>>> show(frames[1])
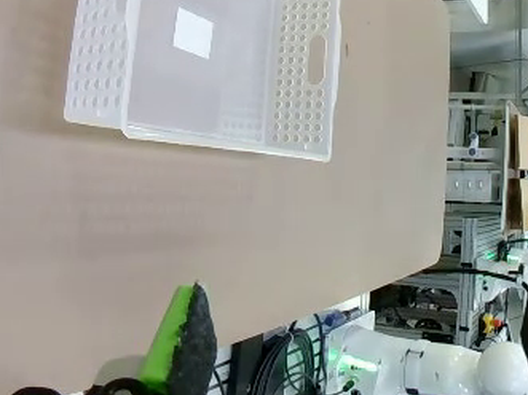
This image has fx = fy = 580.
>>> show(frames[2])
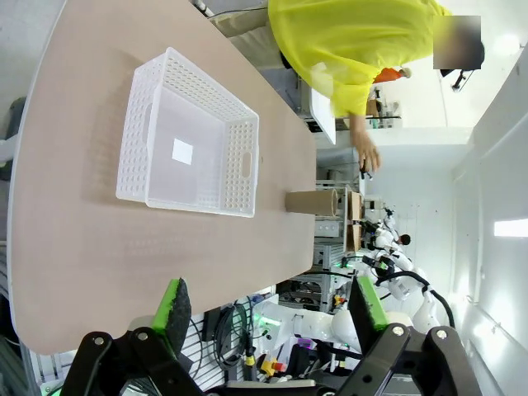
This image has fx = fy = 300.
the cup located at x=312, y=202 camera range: 951 millimetres
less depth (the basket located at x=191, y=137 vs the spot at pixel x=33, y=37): the basket located at x=191, y=137
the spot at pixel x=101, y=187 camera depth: 350 millimetres
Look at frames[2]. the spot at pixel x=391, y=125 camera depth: 3767 millimetres
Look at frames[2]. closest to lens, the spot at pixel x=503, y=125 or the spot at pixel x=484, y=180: the spot at pixel x=503, y=125
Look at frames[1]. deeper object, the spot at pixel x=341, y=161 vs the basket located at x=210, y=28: the spot at pixel x=341, y=161
